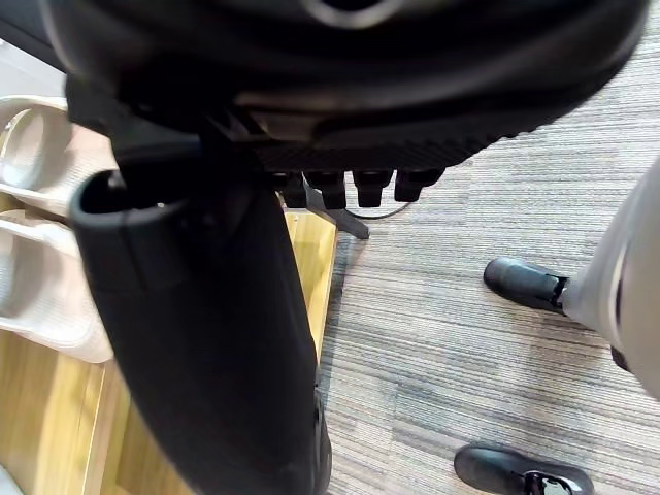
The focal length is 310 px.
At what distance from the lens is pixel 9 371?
0.988 ft

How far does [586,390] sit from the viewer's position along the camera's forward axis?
46.1cm

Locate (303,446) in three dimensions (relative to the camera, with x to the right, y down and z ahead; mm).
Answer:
(-7, 44, 71)

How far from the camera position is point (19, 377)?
0.292 m

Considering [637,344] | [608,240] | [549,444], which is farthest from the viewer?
[549,444]

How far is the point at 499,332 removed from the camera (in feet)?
1.707

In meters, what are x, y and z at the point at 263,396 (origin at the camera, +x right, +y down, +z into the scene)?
(-0.014, 0.028, 0.061)

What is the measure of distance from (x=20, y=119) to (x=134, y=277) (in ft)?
0.996

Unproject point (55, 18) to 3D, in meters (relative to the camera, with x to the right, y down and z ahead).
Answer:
(-0.036, -0.030, 0.038)

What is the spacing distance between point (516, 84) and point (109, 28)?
2.19 inches

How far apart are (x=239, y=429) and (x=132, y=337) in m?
0.027

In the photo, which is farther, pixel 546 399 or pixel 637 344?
pixel 546 399

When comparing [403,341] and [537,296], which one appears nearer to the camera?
[537,296]

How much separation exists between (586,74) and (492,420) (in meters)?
0.589

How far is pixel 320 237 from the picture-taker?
0.561m

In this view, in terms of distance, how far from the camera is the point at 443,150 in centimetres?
6.2

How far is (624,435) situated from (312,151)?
62.8cm

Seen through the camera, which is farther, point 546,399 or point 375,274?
point 375,274

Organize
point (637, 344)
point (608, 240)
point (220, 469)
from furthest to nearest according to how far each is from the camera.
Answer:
point (608, 240), point (637, 344), point (220, 469)

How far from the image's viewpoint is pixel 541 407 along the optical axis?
48.1 cm

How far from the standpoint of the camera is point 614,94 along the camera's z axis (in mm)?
502

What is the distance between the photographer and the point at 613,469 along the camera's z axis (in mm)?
432

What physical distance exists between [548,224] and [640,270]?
0.393m
